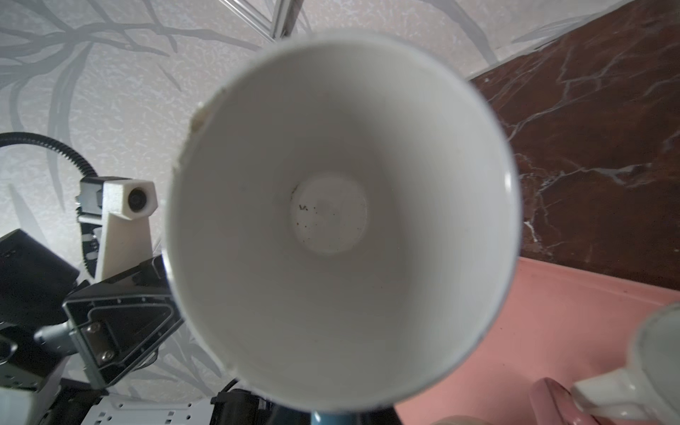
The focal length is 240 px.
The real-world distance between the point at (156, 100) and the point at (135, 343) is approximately 25.7in.
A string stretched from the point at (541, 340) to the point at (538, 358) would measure 0.6in.
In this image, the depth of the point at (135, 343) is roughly 6.9in.
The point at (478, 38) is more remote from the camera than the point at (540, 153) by 5.8in.
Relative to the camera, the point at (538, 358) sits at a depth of 8.4in.
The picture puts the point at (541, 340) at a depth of 8.5in.
